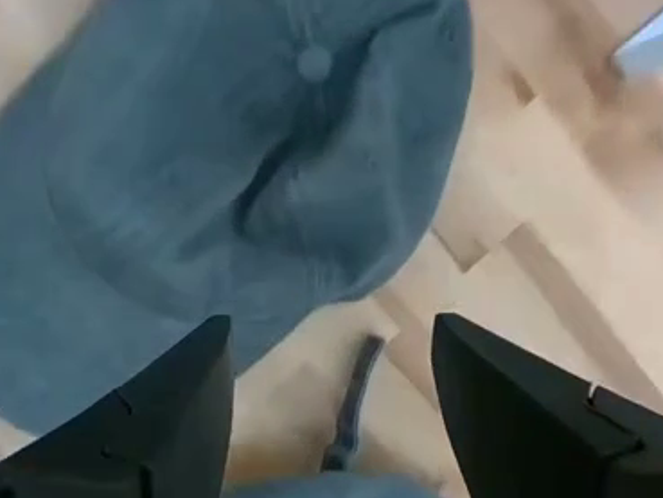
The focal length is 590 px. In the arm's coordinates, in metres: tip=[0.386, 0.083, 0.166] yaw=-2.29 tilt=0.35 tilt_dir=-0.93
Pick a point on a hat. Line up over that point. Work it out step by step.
Hat: pixel (203, 160)
Going straight down, the gripper lands at: (289, 281)
Error right in the image: about -0.038 m
Error up in the image: about 0.052 m
Image right, in the arm's axes = (cos(yaw), sin(yaw)) = (cos(-2.29), sin(-2.29)) = (-0.659, -0.752)
Image up, in the arm's axes = (-sin(yaw), cos(yaw)) = (0.752, -0.659)
Move = error right * image right + error up * image up = -0.038 * (-0.659, -0.752) + 0.052 * (0.752, -0.659) = (0.064, -0.006) m
Target = tip + move = (0.386, 0.083) + (0.064, -0.006) = (0.450, 0.077) m
Length of the move = sqrt(0.064^2 + (-0.006)^2) = 0.064 m
Already lined up (within 0.02 m)? 0.064 >= 0.02, so no
